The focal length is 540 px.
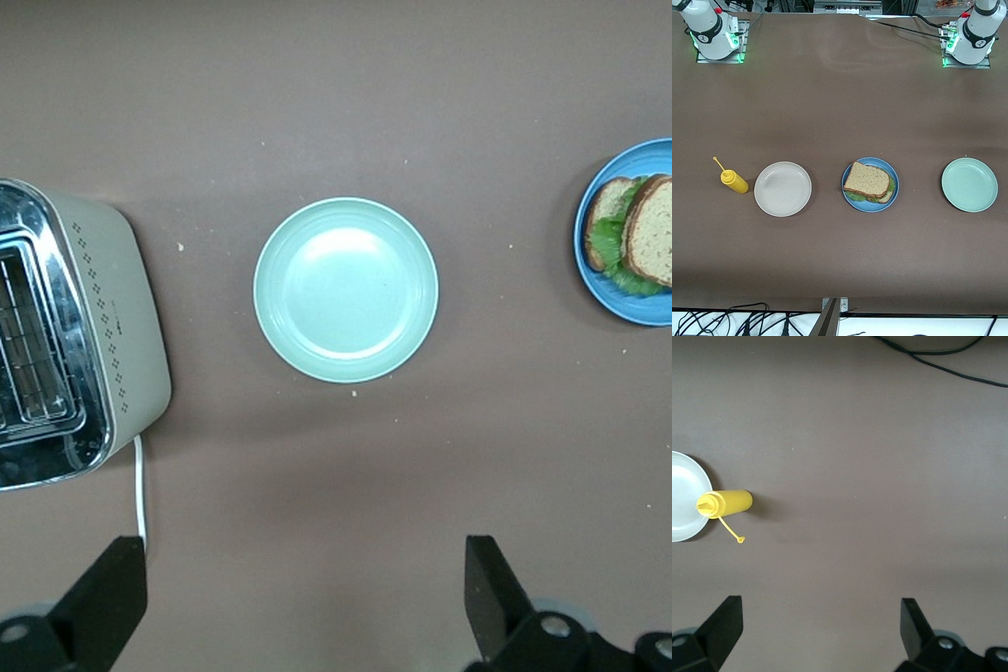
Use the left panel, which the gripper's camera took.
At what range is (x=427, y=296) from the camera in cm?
59.0

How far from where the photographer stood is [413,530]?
0.643 metres

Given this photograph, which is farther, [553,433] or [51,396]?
[553,433]

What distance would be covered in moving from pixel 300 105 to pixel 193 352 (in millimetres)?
295

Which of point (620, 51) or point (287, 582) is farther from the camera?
point (287, 582)

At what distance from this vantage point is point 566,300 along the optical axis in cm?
60.9

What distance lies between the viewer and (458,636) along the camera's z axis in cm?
66.1

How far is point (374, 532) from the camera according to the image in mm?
644

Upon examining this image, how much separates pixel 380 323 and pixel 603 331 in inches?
10.05

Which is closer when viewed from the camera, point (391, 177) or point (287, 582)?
point (391, 177)

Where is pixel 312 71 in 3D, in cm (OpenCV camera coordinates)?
(-2.5, -28.3, 57.9)

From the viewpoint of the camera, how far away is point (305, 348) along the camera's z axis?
23.83 inches

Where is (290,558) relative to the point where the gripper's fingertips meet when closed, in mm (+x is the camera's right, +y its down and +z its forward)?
(-46, 205, 485)

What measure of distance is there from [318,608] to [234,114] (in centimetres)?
58.3

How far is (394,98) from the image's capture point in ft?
1.909

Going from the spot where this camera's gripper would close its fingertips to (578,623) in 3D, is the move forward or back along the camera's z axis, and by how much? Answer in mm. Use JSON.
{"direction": "back", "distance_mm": 59}

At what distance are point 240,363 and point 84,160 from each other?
278 millimetres

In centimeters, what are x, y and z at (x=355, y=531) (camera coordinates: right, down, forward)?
(2.4, 23.3, 64.4)

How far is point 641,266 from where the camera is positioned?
1.778 feet

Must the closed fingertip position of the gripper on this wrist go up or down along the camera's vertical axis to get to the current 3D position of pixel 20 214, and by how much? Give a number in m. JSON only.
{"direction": "up", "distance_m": 0.158}

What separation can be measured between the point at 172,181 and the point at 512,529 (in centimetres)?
56.1

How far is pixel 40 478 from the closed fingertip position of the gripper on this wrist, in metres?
0.373

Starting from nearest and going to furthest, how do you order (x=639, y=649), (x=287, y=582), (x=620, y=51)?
1. (x=639, y=649)
2. (x=620, y=51)
3. (x=287, y=582)

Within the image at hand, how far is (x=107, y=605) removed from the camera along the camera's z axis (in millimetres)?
126

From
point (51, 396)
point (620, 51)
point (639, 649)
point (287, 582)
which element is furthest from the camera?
point (287, 582)

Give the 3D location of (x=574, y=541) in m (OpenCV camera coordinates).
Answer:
(0.288, 0.247, 0.644)

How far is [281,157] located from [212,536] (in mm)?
447
